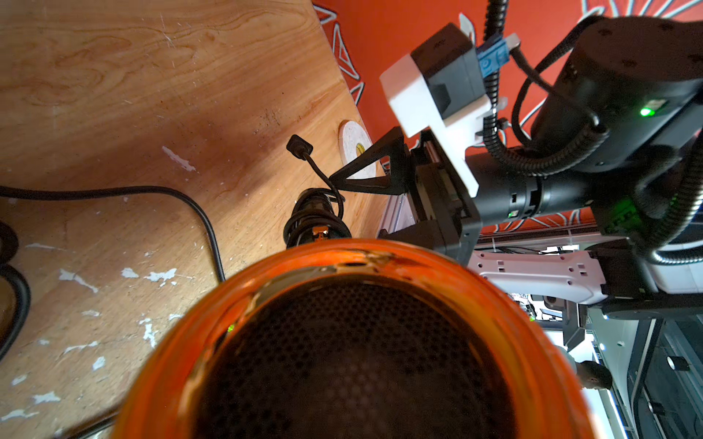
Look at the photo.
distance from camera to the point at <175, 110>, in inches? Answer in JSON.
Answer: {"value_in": 8.5}
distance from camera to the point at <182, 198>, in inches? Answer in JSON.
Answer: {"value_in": 8.2}
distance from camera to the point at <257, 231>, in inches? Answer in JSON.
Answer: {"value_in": 10.5}
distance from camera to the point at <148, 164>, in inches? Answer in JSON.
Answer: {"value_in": 7.5}
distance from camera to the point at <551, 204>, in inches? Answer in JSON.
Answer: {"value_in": 7.8}
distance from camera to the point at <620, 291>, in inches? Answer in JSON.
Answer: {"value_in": 12.8}
